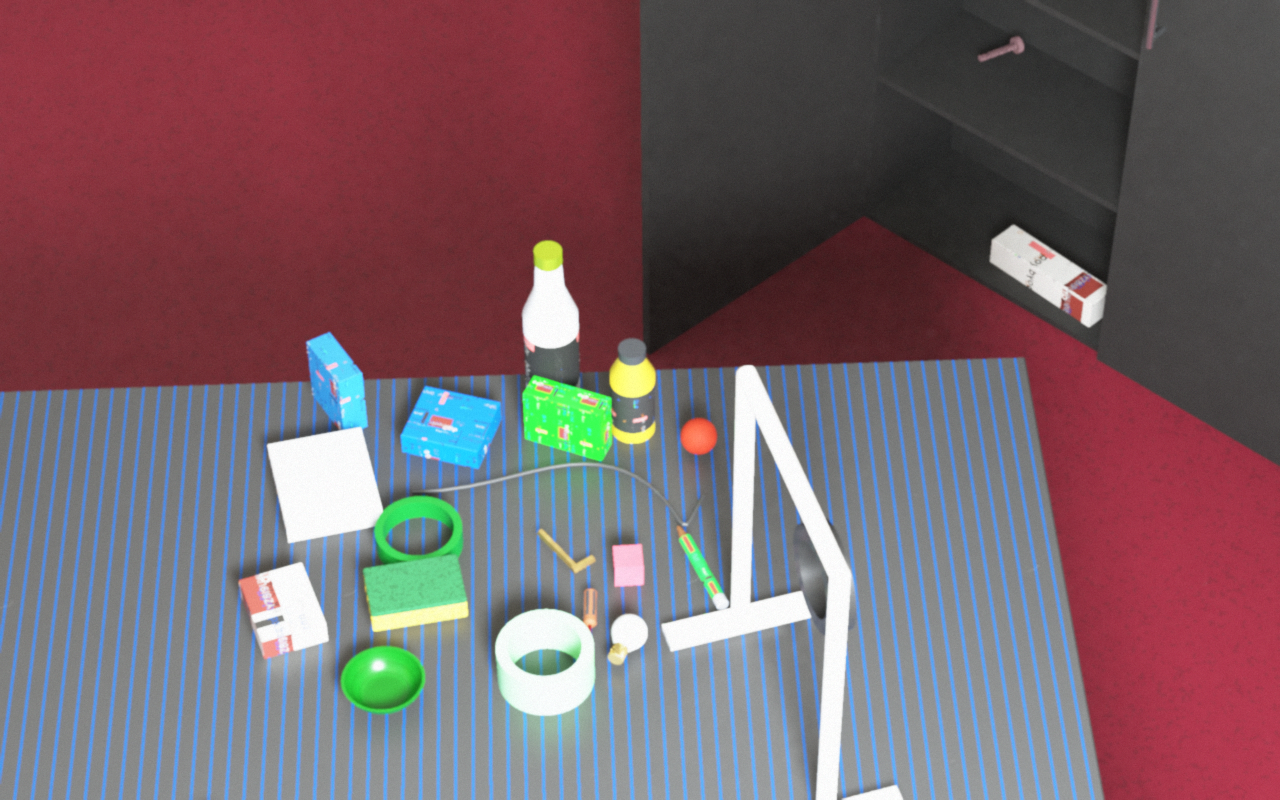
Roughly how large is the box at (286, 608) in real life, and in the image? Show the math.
Actual span ≈ 7.1 cm
Endpoints: (250, 620), (316, 600)
Apparent span = √((316 − 250)² + (620 − 600)²) = 69 px
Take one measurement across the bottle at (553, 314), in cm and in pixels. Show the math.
Actual span ≈ 5.8 cm
Endpoints: (523, 316), (577, 314)
Apparent span = √((577 − 523)² + (316 − 314)²) = 54 px
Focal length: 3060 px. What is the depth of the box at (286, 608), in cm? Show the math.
Depth = focal length × actual span ÷ apparent span = 3060 × 7.1 ÷ 69 = 314.9 cm
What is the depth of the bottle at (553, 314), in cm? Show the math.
Depth = focal length × actual span ÷ apparent span = 3060 × 5.8 ÷ 54 = 328.7 cm
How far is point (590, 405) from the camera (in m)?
3.309
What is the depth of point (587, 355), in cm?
434.8
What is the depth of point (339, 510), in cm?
327.5
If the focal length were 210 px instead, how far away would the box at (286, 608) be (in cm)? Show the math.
Depth = focal length × actual span ÷ apparent span = 210 × 7.1 ÷ 69 = 21.6 cm
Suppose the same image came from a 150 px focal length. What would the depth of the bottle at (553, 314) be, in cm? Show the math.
Depth = focal length × actual span ÷ apparent span = 150 × 5.8 ÷ 54 = 16.1 cm
